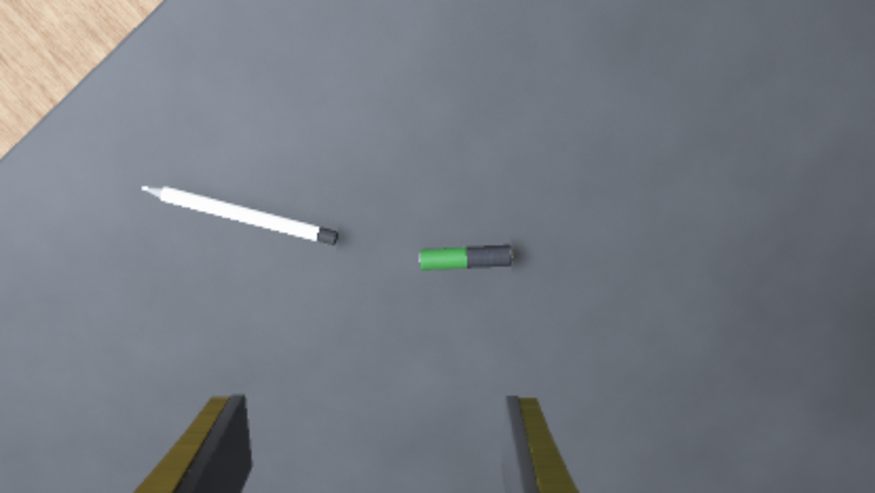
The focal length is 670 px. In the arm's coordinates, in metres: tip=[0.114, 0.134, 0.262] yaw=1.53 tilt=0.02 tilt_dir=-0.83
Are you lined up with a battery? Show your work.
Battery: pixel (466, 257)
Spot straight below the gripper: (423, 169)
Gap right in the image ≈ 0.021 m
Gap up in the image ≈ -0.040 m
Image right, in the arm's axes = (cos(yaw), sin(yaw)) = (cos(1.53), sin(1.53)) = (0.041, 0.999)
Image up, in the arm's axes = (-sin(yaw), cos(yaw)) = (-0.999, 0.041)
Move = gap right × image right + gap up × image up = 0.021 × (0.041, 0.999) + (-0.040) × (-0.999, 0.041) = (0.041, 0.019) m
Target = tip + move = (0.114, 0.134) + (0.041, 0.019) = (0.155, 0.153) m
Distance to move = √(0.041² + 0.019²) = 0.045 m
Lined up (within 0.02 m)? 0.045 ≥ 0.02, so no
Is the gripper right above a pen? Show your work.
Pen: pixel (244, 214)
Spot straight below the gripper: (423, 169)
Gap right in the image ≈ -0.085 m
Gap up in the image ≈ -0.020 m
Image right, in the arm's axes = (cos(yaw), sin(yaw)) = (cos(1.53), sin(1.53)) = (0.041, 0.999)
Image up, in the arm's axes = (-sin(yaw), cos(yaw)) = (-0.999, 0.041)
Move = gap right × image right + gap up × image up = -0.085 × (0.041, 0.999) + (-0.020) × (-0.999, 0.041) = (0.016, -0.086) m
Target = tip + move = (0.114, 0.134) + (0.016, -0.086) = (0.130, 0.048) m
Distance to move = √(0.016² + (-0.086)²) = 0.087 m
Lined up (within 0.02 m)? 0.087 ≥ 0.02, so no
